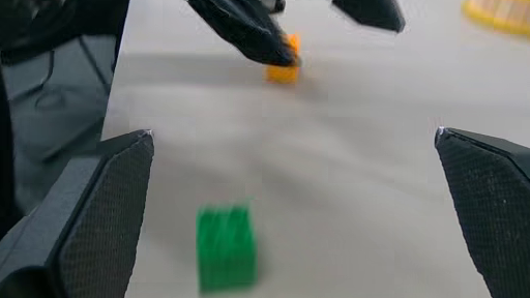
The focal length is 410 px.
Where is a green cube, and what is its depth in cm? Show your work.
Position in the image: (226, 239)
Edge pixels: (224, 209), (228, 289)
Span in pixels = √((228 − 224)² + (289 − 209)²) = 80 px
Actual span ≈ 4.2 cm
Depth = focal length × actual span ÷ span in pixels = 410 × 4.2 ÷ 80 = 21.5 cm
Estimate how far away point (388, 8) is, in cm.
23.2
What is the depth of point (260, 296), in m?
0.226
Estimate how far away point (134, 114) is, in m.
0.361
